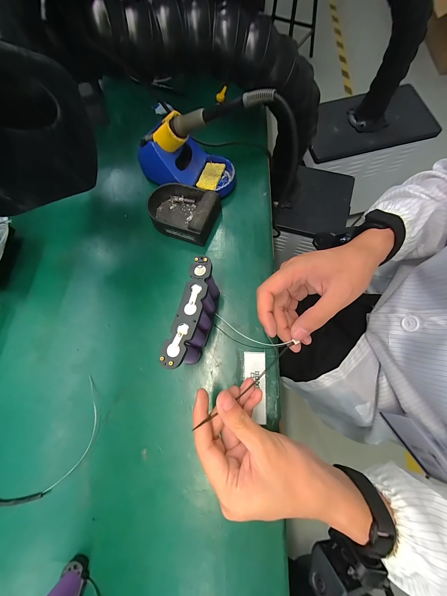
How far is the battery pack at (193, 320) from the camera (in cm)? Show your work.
Endpoints: (209, 259), (171, 369)
Physical size ≈ 13.7 cm
Size in pixels = √((209 − 171)² + (369 − 259)²) = 116 px
Focal length ≈ 220 px
Distance from the camera = focal length × physical size ÷ size in pixels = 220 × 13.7 ÷ 116 = 26.0 cm
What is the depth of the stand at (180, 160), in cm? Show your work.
Endpoints: (156, 127), (224, 198)
Physical size ≈ 15.0 cm
Size in pixels = √((224 − 156)² + (198 − 127)²) = 98 px
Distance from the camera = focal length × physical size ÷ size in pixels = 220 × 15.0 ÷ 98 = 33.7 cm
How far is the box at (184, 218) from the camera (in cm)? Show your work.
Endpoints: (148, 200), (215, 221)
Physical size ≈ 10.7 cm
Size in pixels = √((215 − 148)² + (221 − 200)²) = 70 px
Distance from the camera = focal length × physical size ÷ size in pixels = 220 × 10.7 ÷ 70 = 33.6 cm
